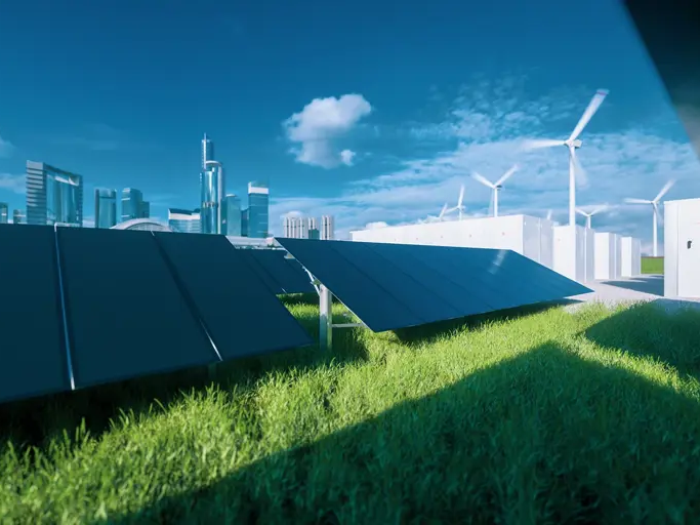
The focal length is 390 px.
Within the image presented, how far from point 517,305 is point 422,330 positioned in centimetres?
295

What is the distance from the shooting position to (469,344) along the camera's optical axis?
672 cm

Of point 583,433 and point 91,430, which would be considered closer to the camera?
point 91,430

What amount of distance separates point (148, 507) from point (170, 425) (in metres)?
0.96

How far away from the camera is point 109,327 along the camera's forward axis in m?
3.17

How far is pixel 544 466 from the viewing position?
3.07 m

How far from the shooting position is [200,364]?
3.25 metres

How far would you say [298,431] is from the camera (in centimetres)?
324

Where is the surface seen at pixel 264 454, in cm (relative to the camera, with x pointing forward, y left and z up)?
(285, 68, -145)

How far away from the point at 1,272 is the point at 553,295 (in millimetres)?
12256

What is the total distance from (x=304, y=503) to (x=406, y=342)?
4397 millimetres

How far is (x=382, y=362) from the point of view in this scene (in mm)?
5527

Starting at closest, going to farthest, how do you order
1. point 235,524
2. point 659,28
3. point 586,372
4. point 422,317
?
point 659,28 → point 235,524 → point 586,372 → point 422,317

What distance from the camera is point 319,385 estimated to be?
4.33 meters

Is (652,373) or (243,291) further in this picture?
(652,373)

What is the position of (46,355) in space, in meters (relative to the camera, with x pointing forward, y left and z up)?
(2.69, 2.40, -0.73)

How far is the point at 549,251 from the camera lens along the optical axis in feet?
104

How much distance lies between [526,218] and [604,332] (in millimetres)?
21485

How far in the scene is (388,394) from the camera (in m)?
4.16

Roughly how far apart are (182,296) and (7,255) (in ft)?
5.48

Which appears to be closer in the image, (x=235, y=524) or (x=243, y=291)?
(x=235, y=524)

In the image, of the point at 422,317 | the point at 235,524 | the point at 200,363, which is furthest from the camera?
the point at 422,317

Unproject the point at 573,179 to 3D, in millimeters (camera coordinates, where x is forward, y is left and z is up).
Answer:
(24677, -12458, 4777)
